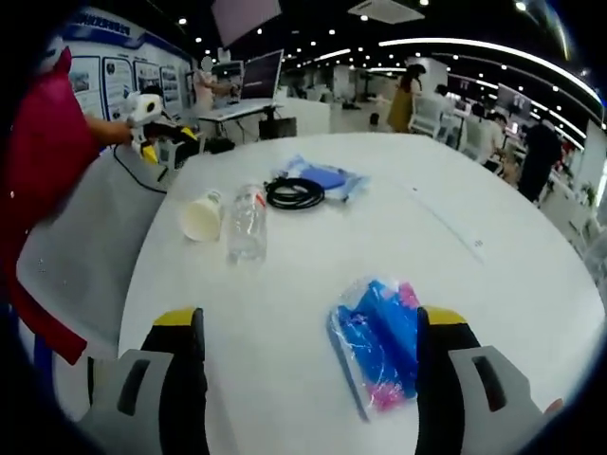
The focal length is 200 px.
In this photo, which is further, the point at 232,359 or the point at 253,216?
the point at 253,216

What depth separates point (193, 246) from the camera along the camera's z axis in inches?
11.43

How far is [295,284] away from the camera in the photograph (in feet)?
0.786

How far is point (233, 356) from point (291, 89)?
6046 mm

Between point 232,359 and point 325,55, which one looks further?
point 325,55

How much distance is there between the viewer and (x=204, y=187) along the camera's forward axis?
1.487 feet

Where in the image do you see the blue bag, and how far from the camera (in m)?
(379, 355), 0.153 m

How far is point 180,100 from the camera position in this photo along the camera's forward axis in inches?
120.03

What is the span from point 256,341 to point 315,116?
2.173 meters

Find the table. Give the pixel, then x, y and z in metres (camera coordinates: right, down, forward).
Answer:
[455, 218], at (0.306, -0.010, 0.337)

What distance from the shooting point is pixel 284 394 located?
135 mm

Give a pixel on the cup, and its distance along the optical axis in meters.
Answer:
[202, 216], 0.276 meters

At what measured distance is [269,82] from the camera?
671 mm

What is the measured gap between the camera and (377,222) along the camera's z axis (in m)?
0.332

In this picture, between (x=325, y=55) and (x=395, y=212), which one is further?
(x=325, y=55)

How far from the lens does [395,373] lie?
13.5 cm

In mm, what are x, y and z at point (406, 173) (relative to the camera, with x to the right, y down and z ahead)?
(268, -135, 492)

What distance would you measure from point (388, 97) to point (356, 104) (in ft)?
3.545

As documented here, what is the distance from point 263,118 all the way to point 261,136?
192mm

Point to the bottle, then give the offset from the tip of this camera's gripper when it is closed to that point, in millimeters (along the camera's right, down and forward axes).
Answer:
(247, 224), offset (-94, -54, 134)

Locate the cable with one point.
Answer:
[294,193]

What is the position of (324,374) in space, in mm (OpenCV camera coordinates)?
(16, 146, 152)
